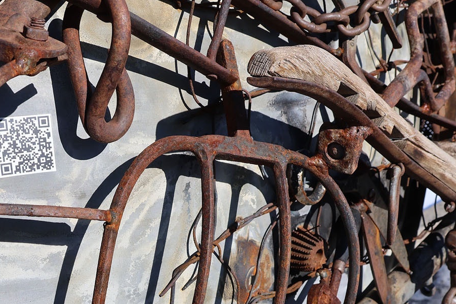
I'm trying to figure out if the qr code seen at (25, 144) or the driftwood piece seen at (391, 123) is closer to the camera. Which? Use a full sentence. The nearer to the camera, of the qr code seen at (25, 144) and the driftwood piece seen at (391, 123), is the qr code.
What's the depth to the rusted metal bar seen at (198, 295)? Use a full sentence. The camera sees the rusted metal bar seen at (198, 295) at a depth of 0.641 m.
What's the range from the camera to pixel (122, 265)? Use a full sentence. From the viewpoint of this photo, pixel (122, 265) is 0.712 m away.
